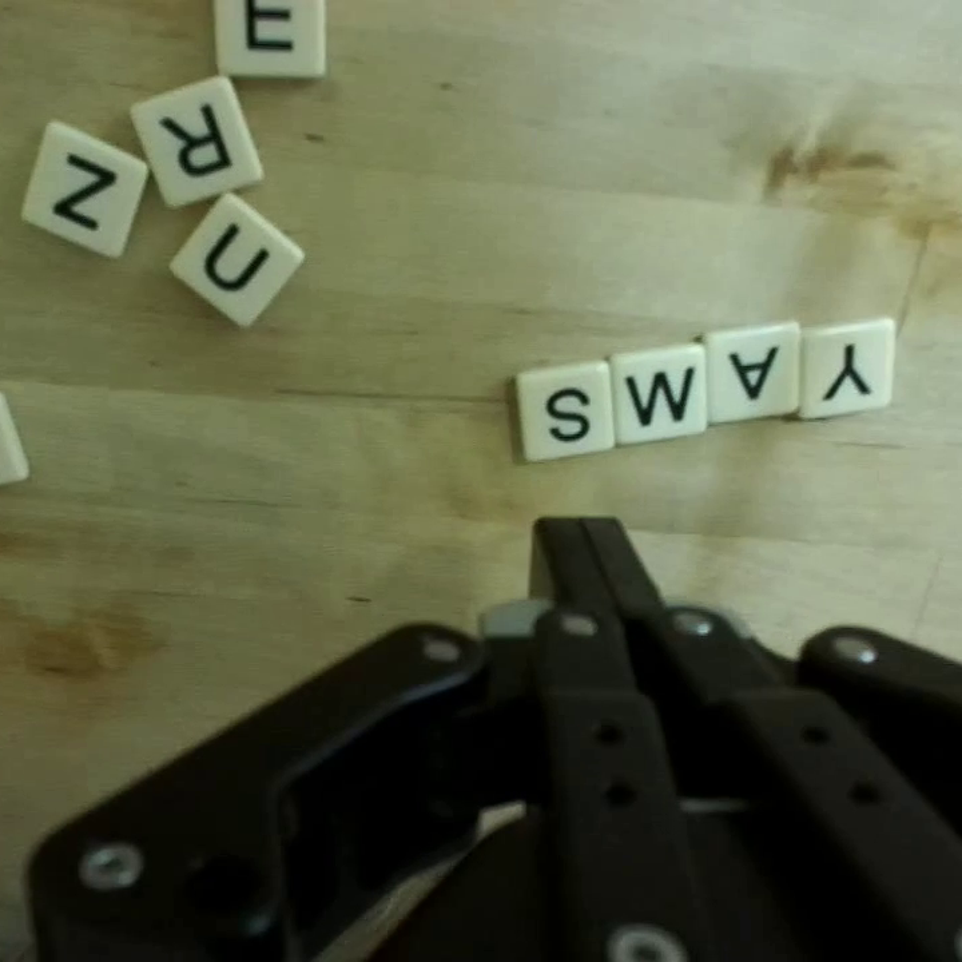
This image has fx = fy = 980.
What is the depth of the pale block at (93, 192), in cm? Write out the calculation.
Actual size ≈ 1.9 cm
Opposite edges: (32, 172), (138, 208)
Size in the image = √((138 - 32)² + (208 - 172)²) = 112 px
Depth = focal length · actual size / size in the image = 980 · 1.9 / 112 = 16.6 cm
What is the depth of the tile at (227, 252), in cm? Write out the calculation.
Actual size ≈ 1.8 cm
Opposite edges: (197, 229), (277, 291)
Size in the image = √((277 - 197)² + (291 - 229)²) = 101 px
Depth = focal length · actual size / size in the image = 980 · 1.8 / 101 = 17.5 cm
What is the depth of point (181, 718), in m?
0.229
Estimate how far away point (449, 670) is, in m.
0.116
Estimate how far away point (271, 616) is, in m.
0.219
